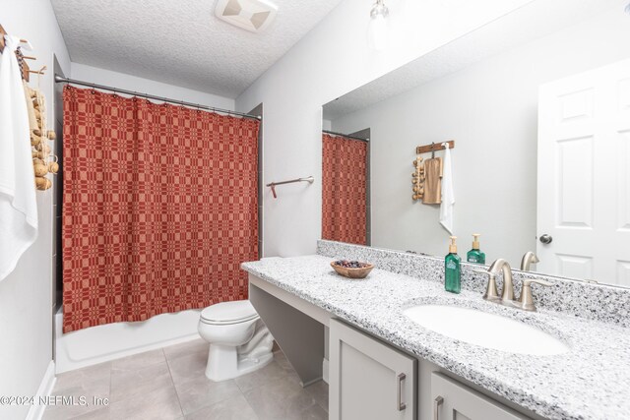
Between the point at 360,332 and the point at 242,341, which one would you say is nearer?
the point at 360,332

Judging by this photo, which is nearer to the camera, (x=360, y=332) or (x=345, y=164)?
(x=360, y=332)

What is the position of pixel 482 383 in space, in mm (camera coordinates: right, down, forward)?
(309, 319, 521)

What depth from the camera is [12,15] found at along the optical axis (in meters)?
1.13

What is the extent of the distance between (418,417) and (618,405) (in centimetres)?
38

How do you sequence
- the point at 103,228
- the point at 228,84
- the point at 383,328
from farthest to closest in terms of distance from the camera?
the point at 228,84 > the point at 103,228 > the point at 383,328

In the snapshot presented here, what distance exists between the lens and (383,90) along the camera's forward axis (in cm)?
145

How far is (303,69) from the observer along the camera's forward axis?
2.03 meters

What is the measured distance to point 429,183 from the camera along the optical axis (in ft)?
4.14

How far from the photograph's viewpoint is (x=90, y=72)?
96.4 inches

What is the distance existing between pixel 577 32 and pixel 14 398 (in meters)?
2.44

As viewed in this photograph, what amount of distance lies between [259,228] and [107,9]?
1.87m

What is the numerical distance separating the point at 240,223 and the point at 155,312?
3.17 ft

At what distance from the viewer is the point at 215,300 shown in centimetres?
248

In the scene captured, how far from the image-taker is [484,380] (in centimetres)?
52

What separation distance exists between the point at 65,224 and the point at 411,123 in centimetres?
227

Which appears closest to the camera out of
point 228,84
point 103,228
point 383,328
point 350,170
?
point 383,328

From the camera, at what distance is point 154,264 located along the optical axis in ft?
7.28

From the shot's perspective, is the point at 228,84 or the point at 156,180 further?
the point at 228,84

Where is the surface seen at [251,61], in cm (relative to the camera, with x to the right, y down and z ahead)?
(-53, -124, 236)

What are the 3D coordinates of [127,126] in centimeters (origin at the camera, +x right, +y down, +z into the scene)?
(-142, -63, 214)

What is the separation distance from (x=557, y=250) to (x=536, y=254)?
0.18 ft

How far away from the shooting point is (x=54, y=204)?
6.07 feet
